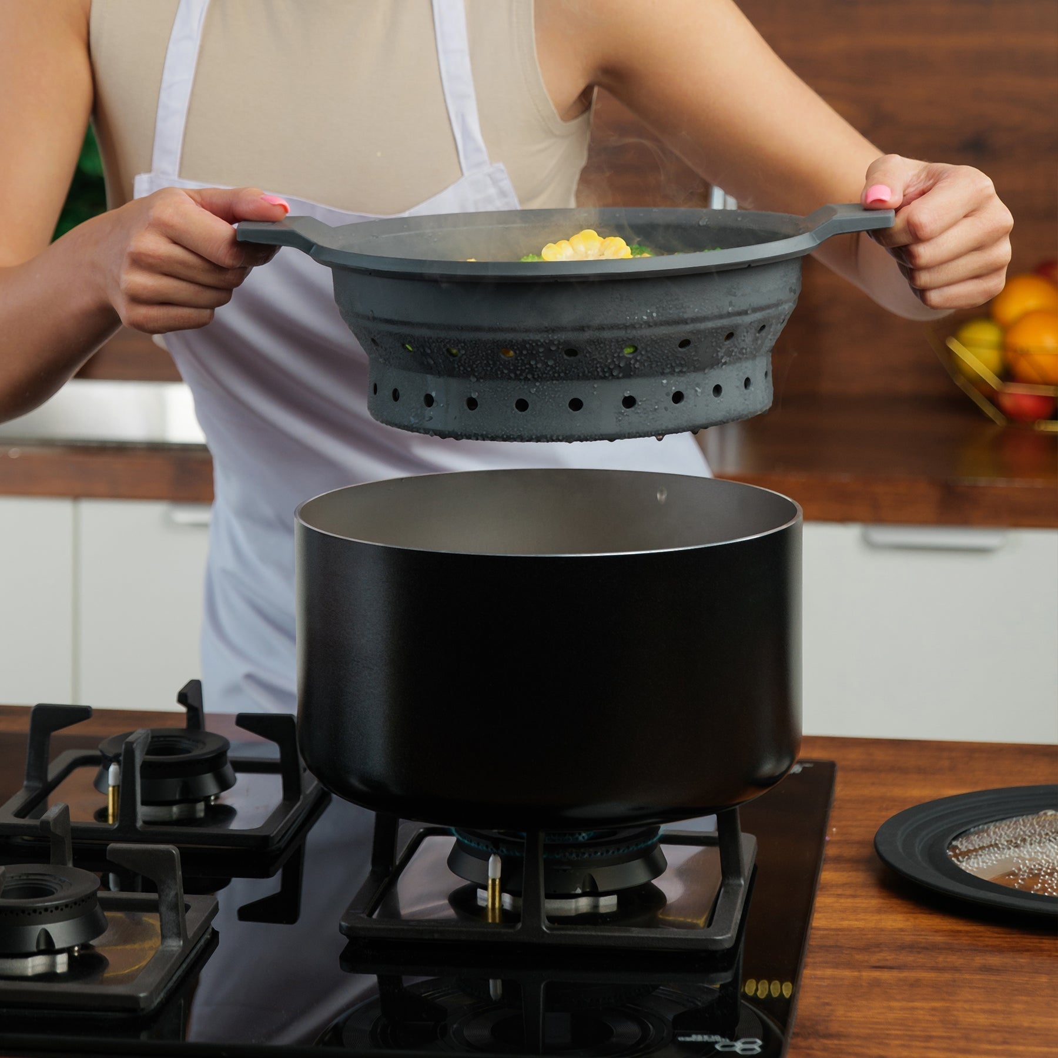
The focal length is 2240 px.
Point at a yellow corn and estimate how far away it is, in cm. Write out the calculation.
Pixel: (586, 248)
Opposite edges: (539, 252), (628, 245)
Span in the image = √((628 − 539)² + (252 − 245)²) = 89 px
Actual span ≈ 4.3 cm
Depth = focal length × actual span / span in the image = 2240 × 4.3 / 89 = 108.2 cm
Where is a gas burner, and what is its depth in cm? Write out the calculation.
Pixel: (555, 888)
Opposite edges: (354, 897), (748, 884)
Span in the image = √((748 − 354)² + (897 − 884)²) = 394 px
Actual span ≈ 19.3 cm
Depth = focal length × actual span / span in the image = 2240 × 19.3 / 394 = 109.7 cm
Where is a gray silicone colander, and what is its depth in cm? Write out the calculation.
Pixel: (566, 317)
Opposite edges: (238, 237), (889, 221)
Span in the image = √((889 − 238)² + (237 − 221)²) = 651 px
Actual span ≈ 30.1 cm
Depth = focal length × actual span / span in the image = 2240 × 30.1 / 651 = 103.6 cm
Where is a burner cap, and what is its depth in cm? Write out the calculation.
Pixel: (565, 860)
Opposite edges: (449, 858), (665, 860)
Span in the image = √((665 − 449)² + (860 − 858)²) = 216 px
Actual span ≈ 10.7 cm
Depth = focal length × actual span / span in the image = 2240 × 10.7 / 216 = 111.0 cm
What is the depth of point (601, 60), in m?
1.48
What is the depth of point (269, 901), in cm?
112.6
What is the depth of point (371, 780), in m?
1.08
